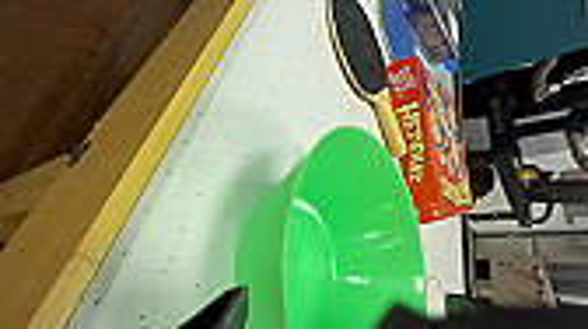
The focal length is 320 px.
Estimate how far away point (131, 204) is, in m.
0.152
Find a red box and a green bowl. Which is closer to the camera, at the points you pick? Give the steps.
Red box: at (432, 166), depth ≈ 45.5 cm
Green bowl: at (330, 253), depth ≈ 28.9 cm
Depths: 28.9 < 45.5
Answer: green bowl
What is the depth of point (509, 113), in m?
1.529
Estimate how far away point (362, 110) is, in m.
0.417
